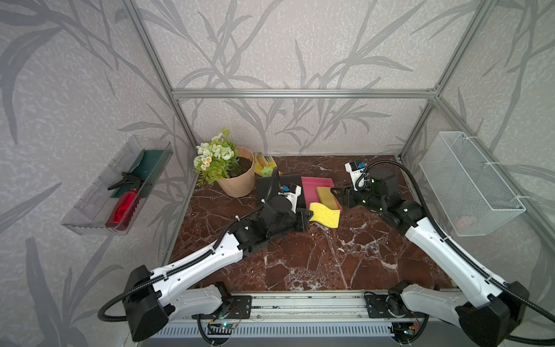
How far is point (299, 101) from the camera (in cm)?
101.7
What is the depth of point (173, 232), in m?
0.987
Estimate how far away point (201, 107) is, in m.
1.030
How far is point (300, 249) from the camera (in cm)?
88.4
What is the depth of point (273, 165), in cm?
117.8
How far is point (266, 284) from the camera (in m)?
0.802
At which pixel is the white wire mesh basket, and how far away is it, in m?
(481, 204), 0.619 m
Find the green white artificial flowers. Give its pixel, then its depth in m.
(214, 158), 0.813 m
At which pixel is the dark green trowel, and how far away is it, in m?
(150, 161), 0.760 m
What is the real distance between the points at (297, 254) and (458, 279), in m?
0.553
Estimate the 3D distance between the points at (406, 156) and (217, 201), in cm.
107.7
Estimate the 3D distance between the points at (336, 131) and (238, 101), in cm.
53.3
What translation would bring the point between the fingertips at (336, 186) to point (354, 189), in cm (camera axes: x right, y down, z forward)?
3.5, 0.1, -9.9
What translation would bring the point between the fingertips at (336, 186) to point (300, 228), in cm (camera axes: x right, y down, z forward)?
-13.2, 11.6, -12.4
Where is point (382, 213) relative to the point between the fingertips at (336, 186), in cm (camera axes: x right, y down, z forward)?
7.7, 5.6, -20.0
